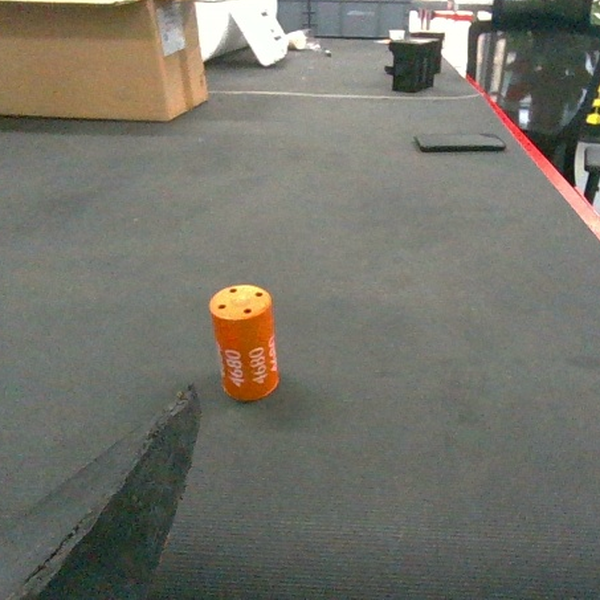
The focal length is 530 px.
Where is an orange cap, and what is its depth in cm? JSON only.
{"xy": [245, 342], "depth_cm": 38.4}
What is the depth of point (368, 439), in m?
0.387
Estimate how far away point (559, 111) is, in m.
1.834
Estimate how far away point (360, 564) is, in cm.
31.2
